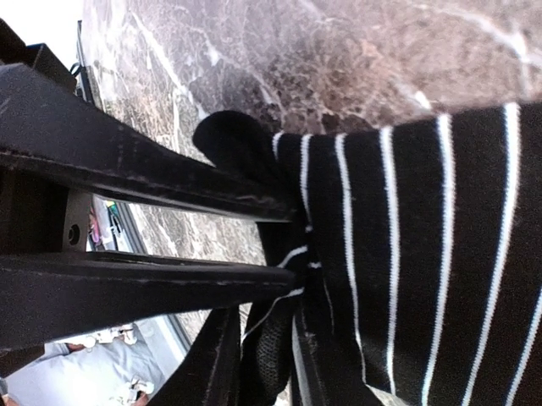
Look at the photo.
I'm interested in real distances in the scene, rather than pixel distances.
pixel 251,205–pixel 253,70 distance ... 1.7 inches.
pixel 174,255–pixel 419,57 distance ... 7.4 inches.
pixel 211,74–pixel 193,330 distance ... 8.0 inches.
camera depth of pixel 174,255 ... 7.7 inches.
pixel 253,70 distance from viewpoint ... 3.2 inches.
